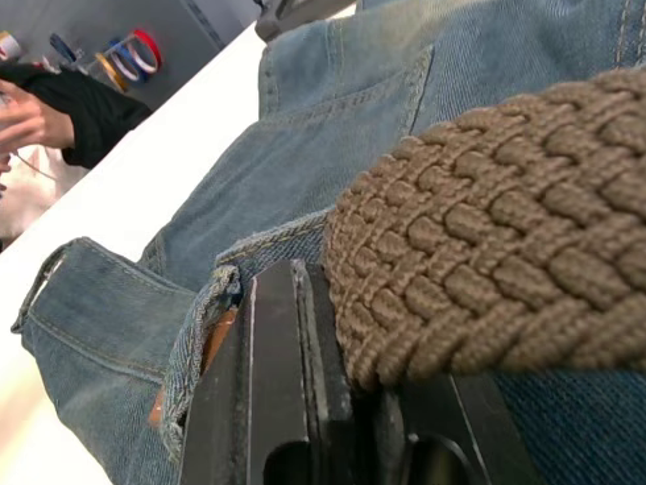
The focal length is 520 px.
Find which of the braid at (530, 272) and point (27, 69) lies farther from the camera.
Probably point (27, 69).
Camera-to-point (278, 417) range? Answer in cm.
Estimated at 5.8 cm.
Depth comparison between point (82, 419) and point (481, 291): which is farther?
That's point (82, 419).
